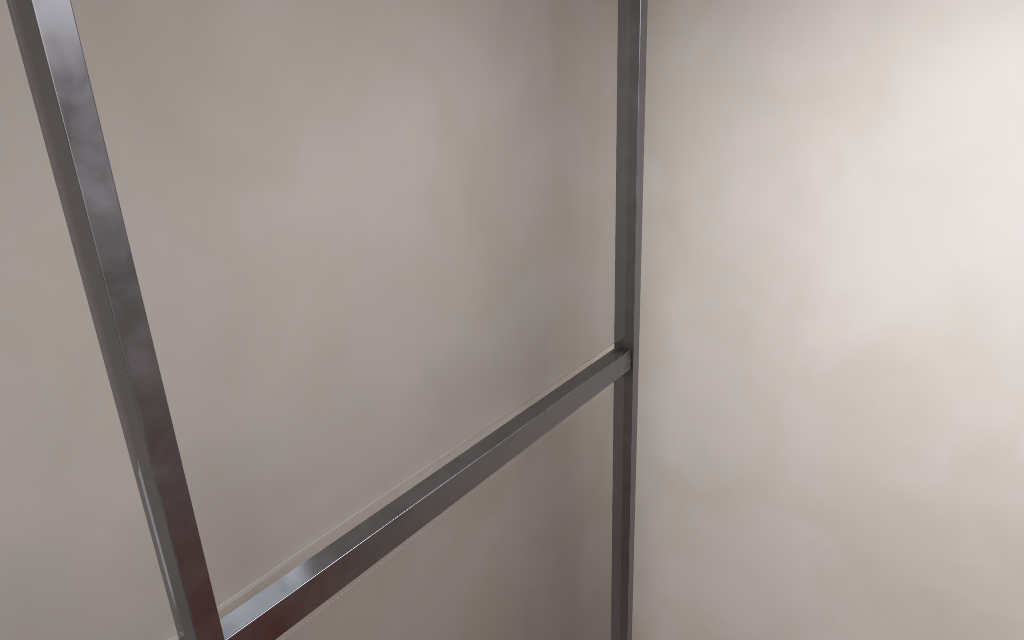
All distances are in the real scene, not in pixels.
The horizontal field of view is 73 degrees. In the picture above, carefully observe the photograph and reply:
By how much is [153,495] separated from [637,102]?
43.20 inches

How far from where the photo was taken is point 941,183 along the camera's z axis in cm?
138.1

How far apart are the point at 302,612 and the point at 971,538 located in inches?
57.62

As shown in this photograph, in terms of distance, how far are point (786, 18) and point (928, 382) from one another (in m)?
0.841

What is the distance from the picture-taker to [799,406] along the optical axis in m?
1.700

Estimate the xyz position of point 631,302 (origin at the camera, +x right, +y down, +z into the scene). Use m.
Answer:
(0.264, -0.039, 1.529)

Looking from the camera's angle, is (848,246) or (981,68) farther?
(848,246)

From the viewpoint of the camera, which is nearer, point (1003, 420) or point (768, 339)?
point (1003, 420)

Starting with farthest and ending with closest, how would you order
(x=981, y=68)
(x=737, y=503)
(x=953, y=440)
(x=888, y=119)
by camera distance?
(x=737, y=503) → (x=953, y=440) → (x=888, y=119) → (x=981, y=68)

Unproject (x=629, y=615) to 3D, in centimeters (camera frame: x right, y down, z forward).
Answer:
(31.3, 78.7, 184.1)

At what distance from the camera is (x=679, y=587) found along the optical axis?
2.104 m

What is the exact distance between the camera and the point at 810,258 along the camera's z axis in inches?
62.09

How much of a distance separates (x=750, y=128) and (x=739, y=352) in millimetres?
549

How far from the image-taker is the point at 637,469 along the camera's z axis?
206.2 centimetres

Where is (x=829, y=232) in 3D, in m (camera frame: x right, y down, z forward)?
(0.705, -0.194, 1.536)

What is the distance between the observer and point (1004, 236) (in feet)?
4.416

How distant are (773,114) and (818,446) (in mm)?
805

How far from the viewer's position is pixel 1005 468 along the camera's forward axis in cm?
146.9

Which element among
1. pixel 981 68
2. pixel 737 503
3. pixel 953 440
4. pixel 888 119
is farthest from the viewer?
pixel 737 503

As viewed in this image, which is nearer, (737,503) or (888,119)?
(888,119)

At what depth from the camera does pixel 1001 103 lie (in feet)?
4.220

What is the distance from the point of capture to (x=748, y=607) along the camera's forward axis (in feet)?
6.478

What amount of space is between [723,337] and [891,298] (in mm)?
398
